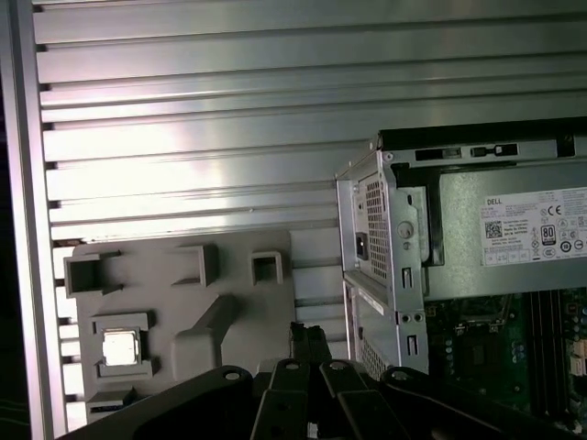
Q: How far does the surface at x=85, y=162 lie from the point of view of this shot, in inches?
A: That's 14.5 in.
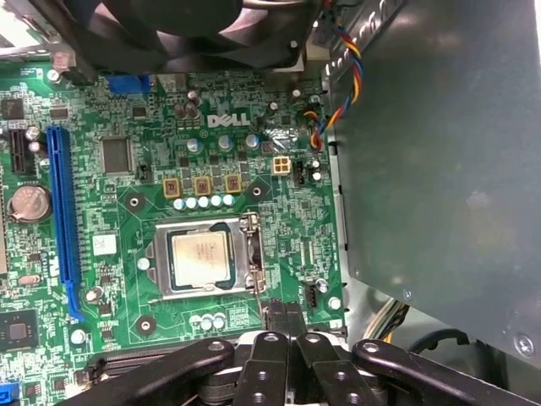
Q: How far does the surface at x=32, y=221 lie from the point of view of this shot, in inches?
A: That's 7.6 in.
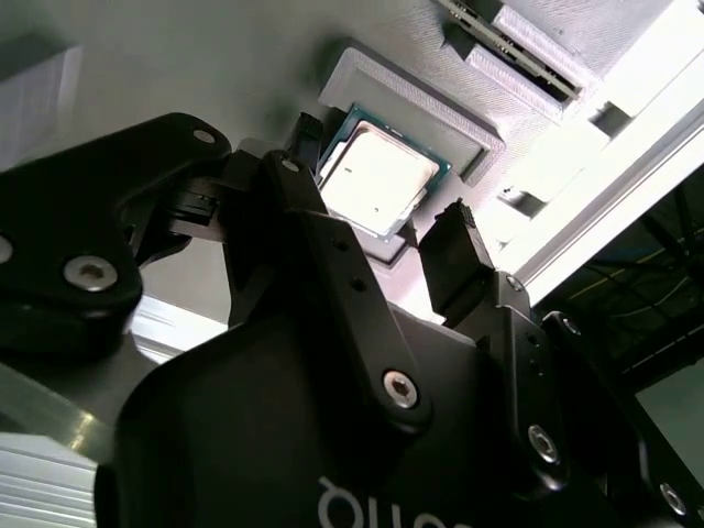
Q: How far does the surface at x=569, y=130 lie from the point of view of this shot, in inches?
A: That's 6.0 in.
